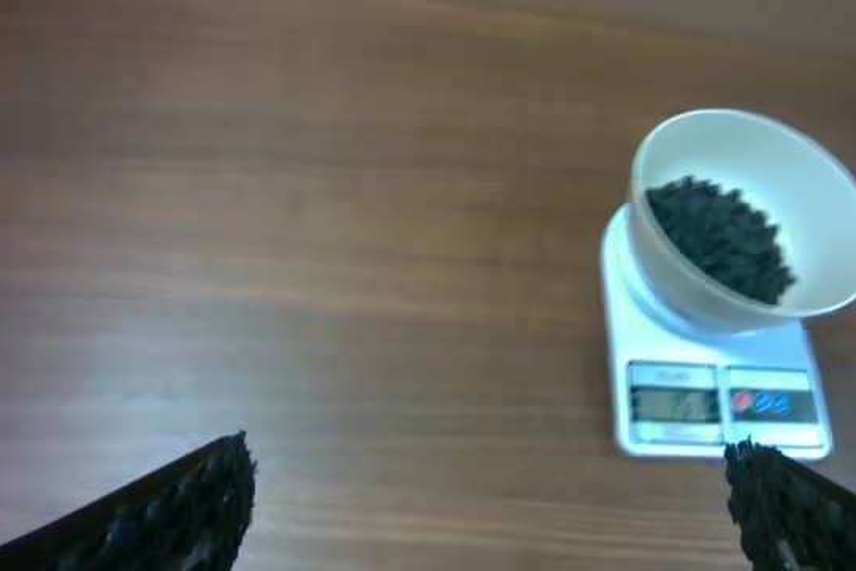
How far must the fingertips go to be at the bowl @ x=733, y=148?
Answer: 37.4 cm
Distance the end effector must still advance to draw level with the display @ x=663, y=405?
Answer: 20.7 cm
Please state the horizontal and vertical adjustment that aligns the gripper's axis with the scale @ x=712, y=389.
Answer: 14.5 cm right and 14.9 cm down
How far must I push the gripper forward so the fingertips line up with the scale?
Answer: 21.9 cm
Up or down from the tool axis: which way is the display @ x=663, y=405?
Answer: down
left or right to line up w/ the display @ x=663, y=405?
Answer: right
